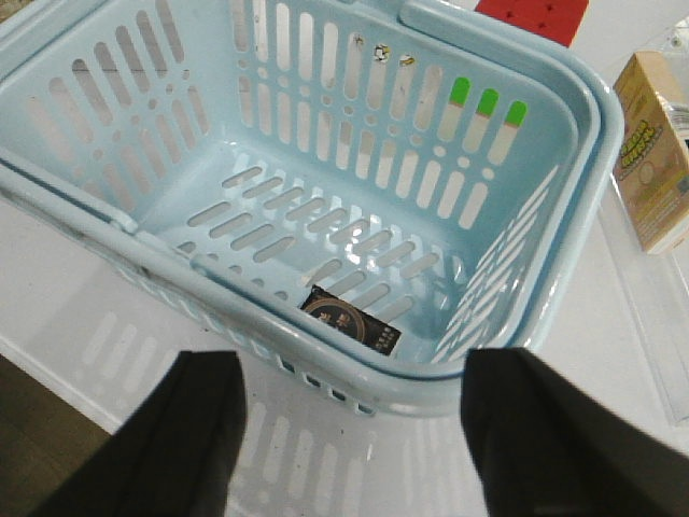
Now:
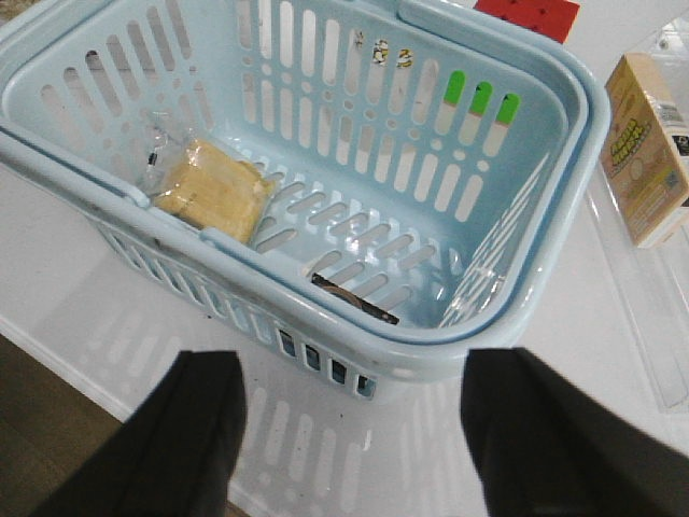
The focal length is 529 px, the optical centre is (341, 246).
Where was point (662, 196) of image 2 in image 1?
[674, 202]
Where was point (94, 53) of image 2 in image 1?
[80, 61]
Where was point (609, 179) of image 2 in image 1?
[618, 182]
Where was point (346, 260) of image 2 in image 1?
[346, 269]
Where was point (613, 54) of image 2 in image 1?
[622, 49]
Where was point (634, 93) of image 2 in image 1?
[645, 93]
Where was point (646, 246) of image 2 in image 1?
[656, 252]
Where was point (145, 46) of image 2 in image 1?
[136, 52]
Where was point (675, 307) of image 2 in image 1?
[685, 315]
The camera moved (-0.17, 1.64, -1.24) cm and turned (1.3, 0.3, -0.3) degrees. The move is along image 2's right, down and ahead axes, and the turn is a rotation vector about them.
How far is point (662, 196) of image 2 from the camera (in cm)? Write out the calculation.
Same point in image 1: (674, 202)
Lens distortion: small
Without the rotation = (674, 202) rotated by (-1.3, -0.3, 0.3) degrees = (670, 216)
Shift in y = 216 - 196 = 20 px
Pixels from centre = 216 - 246 = -30 px
Depth = (focal length * move down - pixels from centre * move ahead) / shift = (529 * 1.64 - (-30) * (-1.24)) / 20 = (867.56 - 37.2) / 20 = 830.36 / 20 = 41.5 cm
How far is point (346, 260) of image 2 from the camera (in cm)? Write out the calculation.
Same point in image 1: (346, 269)
Lens distortion: small
Without the rotation = (346, 269) rotated by (-1.3, -0.3, 0.3) degrees = (343, 281)
Shift in y = 281 - 260 = 21 px
Pixels from centre = 281 - 246 = 35 px
Depth = (focal length * move down - pixels from centre * move ahead) / shift = (529 * 1.64 - 35 * (-1.24)) / 21 = (867.56 - (-43.4)) / 21 = 910.96 / 21 = 43.4 cm
